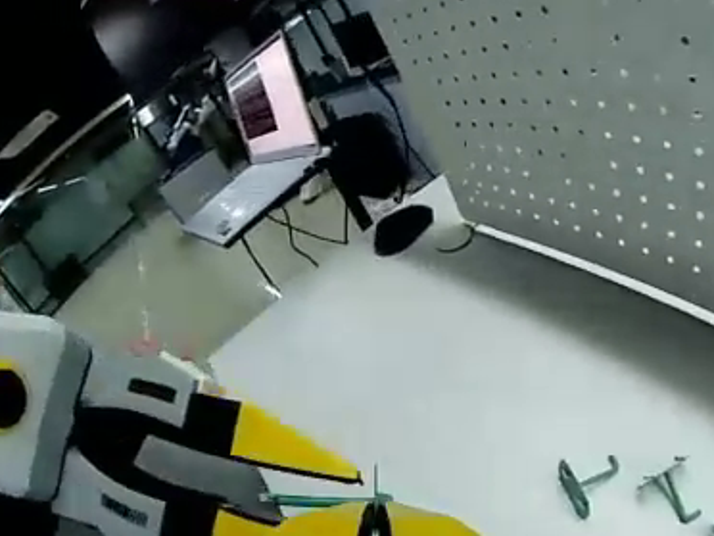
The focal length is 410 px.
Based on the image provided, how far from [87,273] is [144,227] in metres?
1.07

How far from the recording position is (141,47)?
2.276 feet

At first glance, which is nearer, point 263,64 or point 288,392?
point 288,392

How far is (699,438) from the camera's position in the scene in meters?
0.19

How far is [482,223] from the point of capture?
0.50 m

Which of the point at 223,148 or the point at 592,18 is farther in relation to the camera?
the point at 223,148

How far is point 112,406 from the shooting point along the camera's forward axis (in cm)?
13.8

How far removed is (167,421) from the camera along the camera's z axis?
0.438 feet

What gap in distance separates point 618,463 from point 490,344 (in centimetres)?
16.9

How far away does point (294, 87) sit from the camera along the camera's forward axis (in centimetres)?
67.2

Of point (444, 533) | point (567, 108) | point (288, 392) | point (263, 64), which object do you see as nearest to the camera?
point (444, 533)

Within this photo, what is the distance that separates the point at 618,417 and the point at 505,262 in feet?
0.77

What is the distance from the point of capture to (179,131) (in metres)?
4.10

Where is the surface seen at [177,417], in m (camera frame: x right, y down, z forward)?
(-0.068, 0.055, 0.134)

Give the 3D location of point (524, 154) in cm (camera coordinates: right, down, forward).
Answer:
(15.8, -11.1, 35.4)

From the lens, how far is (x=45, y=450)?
116mm

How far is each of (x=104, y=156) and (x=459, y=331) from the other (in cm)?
576.8

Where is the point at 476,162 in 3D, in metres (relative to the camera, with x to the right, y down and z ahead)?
(0.131, -0.119, 0.425)

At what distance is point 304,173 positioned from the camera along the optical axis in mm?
697

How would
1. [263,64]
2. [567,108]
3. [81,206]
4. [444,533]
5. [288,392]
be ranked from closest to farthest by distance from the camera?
1. [444,533]
2. [567,108]
3. [288,392]
4. [263,64]
5. [81,206]

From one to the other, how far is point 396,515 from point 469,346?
0.969 ft

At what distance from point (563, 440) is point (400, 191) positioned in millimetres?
2479
